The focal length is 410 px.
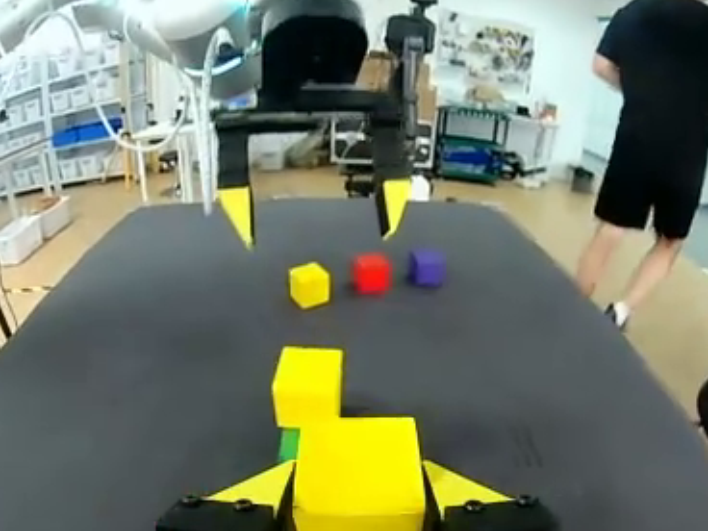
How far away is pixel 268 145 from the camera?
4024mm

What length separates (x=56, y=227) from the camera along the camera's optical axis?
2.624 meters

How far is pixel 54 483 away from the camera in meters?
0.191

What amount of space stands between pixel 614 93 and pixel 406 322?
5001mm

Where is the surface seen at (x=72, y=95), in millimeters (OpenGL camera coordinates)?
(-3105, 2003, -3430)

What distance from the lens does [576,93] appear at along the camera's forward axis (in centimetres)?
417.4

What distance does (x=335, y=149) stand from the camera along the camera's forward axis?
3.805 metres

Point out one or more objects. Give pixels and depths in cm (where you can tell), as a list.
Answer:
- held yellow cube (354, 462): 8.5 cm
- green cube (289, 443)
- loose yellow cube (308, 283): 39.5 cm
- stacked yellow cube (304, 385): 18.1 cm
- purple cube (426, 264): 44.1 cm

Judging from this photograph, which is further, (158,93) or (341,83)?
(158,93)

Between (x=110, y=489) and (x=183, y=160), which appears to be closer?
(x=110, y=489)

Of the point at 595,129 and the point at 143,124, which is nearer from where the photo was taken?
the point at 143,124

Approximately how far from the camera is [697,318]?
6.074 feet

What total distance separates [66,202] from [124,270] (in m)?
3.148

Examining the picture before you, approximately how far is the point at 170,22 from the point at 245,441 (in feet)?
1.249

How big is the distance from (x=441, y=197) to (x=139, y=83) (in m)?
3.398

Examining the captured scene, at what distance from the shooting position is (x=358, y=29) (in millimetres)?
221

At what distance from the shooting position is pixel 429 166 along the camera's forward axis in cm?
393.7

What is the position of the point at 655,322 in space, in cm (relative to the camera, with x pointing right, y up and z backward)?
(167.3, -26.1, -180.2)
